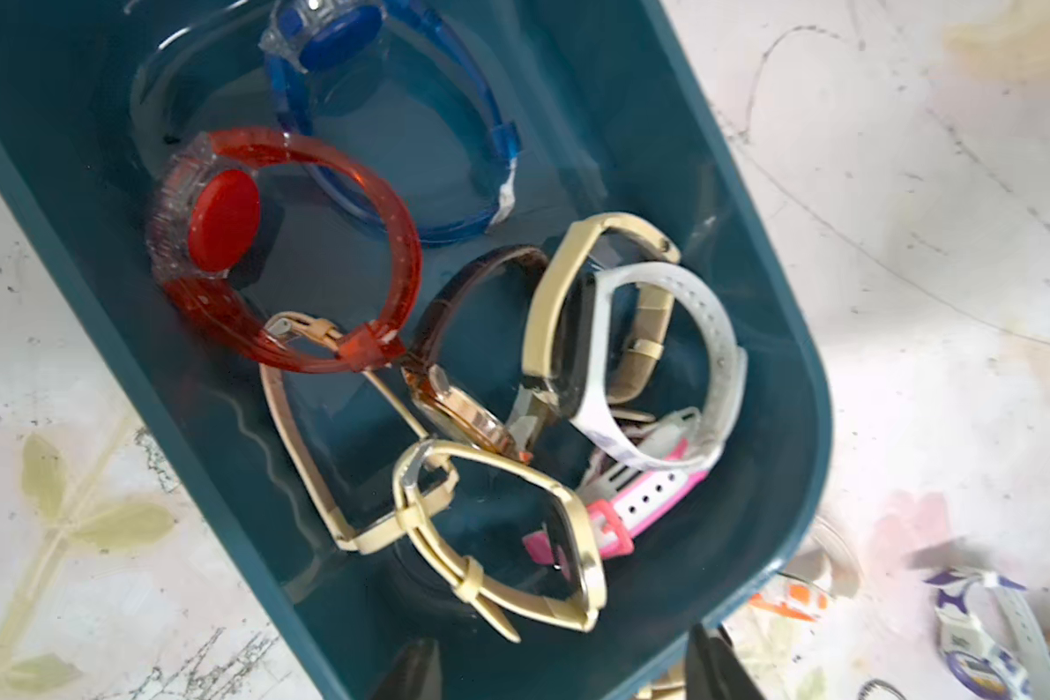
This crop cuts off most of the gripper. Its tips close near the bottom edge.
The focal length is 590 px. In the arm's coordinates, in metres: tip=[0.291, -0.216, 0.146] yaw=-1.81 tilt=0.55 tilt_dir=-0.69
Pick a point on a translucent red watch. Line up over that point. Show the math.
Translucent red watch: pixel (202, 227)
Where the gripper would land: (471, 495)
Error right in the image ≈ -0.080 m
Error up in the image ≈ 0.081 m
Image right, in the arm's axes = (cos(yaw), sin(yaw)) = (cos(-1.81), sin(-1.81)) = (-0.237, -0.972)
Image up, in the arm's axes = (-sin(yaw), cos(yaw)) = (0.972, -0.237)
Move = error right · image right + error up · image up = -0.080 · (-0.237, -0.972) + 0.081 · (0.972, -0.237) = (0.098, 0.059) m
New position = tip + move = (0.291, -0.216) + (0.098, 0.059) = (0.389, -0.157) m
Distance to move = √(0.098² + 0.059²) = 0.114 m
Already lined up (within 0.02 m)? 0.114 ≥ 0.02, so no
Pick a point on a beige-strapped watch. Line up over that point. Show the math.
Beige-strapped watch: pixel (572, 613)
Where the gripper would land: (471, 495)
Error right in the image ≈ 0.025 m
Error up in the image ≈ -0.025 m
Image right, in the arm's axes = (cos(yaw), sin(yaw)) = (cos(-1.81), sin(-1.81)) = (-0.237, -0.972)
Image up, in the arm's axes = (-sin(yaw), cos(yaw)) = (0.972, -0.237)
Move = error right · image right + error up · image up = 0.025 · (-0.237, -0.972) + (-0.025) · (0.972, -0.237) = (-0.030, -0.018) m
New position = tip + move = (0.291, -0.216) + (-0.030, -0.018) = (0.261, -0.234) m
Distance to move = √((-0.030)² + (-0.018)²) = 0.035 m
Already lined up (within 0.02 m)? 0.035 ≥ 0.02, so no
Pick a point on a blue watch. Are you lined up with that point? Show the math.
Blue watch: pixel (331, 14)
Where the gripper would land: (471, 495)
Error right in the image ≈ -0.046 m
Error up in the image ≈ 0.141 m
Image right, in the arm's axes = (cos(yaw), sin(yaw)) = (cos(-1.81), sin(-1.81)) = (-0.237, -0.972)
Image up, in the arm's axes = (-sin(yaw), cos(yaw)) = (0.972, -0.237)
Move = error right · image right + error up · image up = -0.046 · (-0.237, -0.972) + 0.141 · (0.972, -0.237) = (0.148, 0.011) m
New position = tip + move = (0.291, -0.216) + (0.148, 0.011) = (0.439, -0.205) m
Distance to move = √(0.148² + 0.011²) = 0.148 m
Lined up (within 0.02 m)? 0.148 ≥ 0.02, so no
